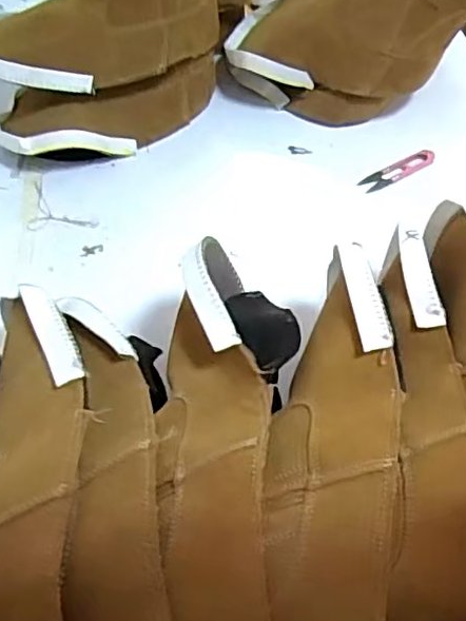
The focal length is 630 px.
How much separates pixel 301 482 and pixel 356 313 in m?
0.11

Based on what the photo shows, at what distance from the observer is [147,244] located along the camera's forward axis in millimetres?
630

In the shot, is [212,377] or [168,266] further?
[168,266]

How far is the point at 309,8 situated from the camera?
716mm

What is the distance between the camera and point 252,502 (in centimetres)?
35.1

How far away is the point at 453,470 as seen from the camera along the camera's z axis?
0.37m

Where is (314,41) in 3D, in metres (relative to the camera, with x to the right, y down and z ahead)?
(0.095, -0.313, 0.711)

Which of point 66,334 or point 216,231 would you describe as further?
point 216,231

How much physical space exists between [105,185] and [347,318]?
0.36 m

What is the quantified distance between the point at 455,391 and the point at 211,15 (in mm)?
497

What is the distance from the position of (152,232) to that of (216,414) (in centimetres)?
28.8

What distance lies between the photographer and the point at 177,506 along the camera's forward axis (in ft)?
1.17

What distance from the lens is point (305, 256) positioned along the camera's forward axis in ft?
2.06

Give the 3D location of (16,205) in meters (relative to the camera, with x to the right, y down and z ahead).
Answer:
(-0.219, -0.108, 0.650)

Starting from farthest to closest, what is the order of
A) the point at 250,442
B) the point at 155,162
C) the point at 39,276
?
the point at 155,162 → the point at 39,276 → the point at 250,442

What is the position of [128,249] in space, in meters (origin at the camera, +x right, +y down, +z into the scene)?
(-0.102, -0.060, 0.624)

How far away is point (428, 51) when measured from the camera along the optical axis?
0.67 m

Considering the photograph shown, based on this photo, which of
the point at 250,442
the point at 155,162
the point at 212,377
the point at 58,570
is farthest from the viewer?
the point at 155,162

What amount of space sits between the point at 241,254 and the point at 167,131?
0.22m

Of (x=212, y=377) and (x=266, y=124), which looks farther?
(x=266, y=124)

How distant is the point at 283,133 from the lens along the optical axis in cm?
72.9

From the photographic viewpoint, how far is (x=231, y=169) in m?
0.69

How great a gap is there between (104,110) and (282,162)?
7.99 inches
